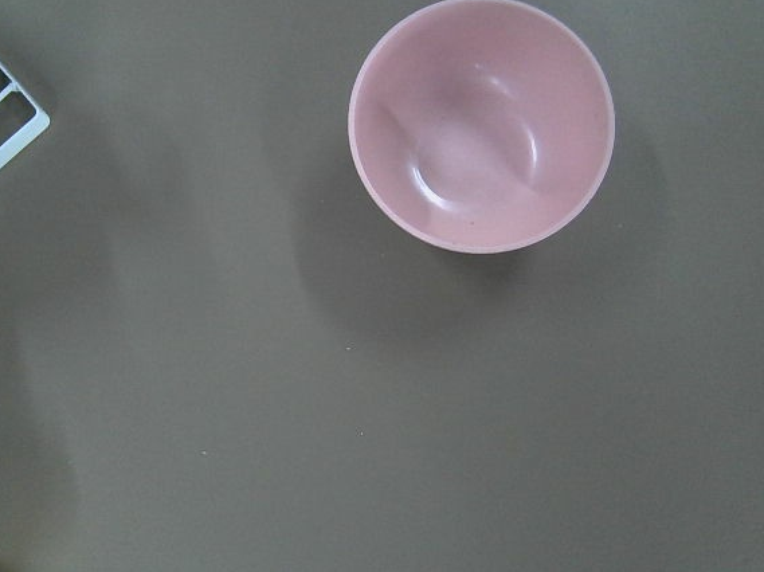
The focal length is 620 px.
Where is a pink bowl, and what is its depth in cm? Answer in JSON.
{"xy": [482, 114], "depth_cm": 38.2}
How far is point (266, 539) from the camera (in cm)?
35.2
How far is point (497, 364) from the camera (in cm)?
36.0
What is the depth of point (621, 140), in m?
0.377
